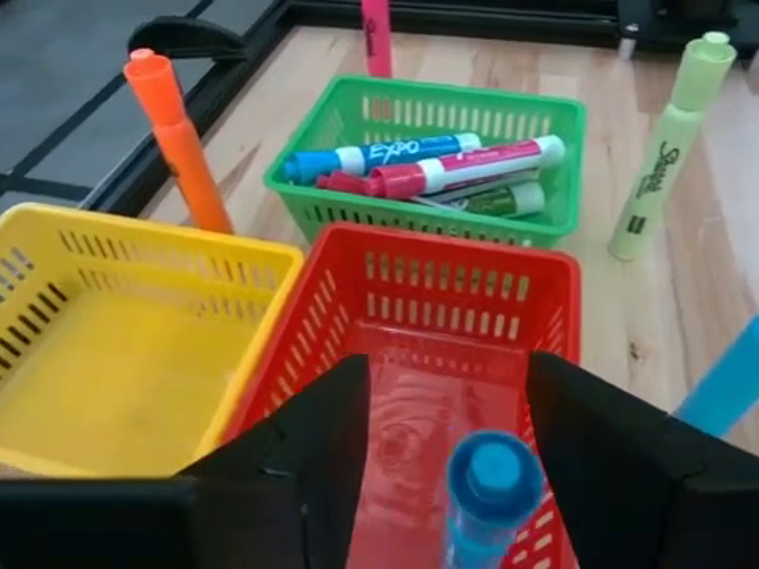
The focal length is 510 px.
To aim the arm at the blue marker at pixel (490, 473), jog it 0.2 in right and 0.3 in down.
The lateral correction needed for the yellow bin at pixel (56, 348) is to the left.
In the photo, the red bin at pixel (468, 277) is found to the right of the gripper.
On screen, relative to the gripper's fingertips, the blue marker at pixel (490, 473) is lower.
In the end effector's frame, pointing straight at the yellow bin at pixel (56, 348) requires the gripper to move down.
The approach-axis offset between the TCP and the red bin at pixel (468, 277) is 4.9 in.
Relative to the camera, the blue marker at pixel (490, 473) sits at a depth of 3.7 in.
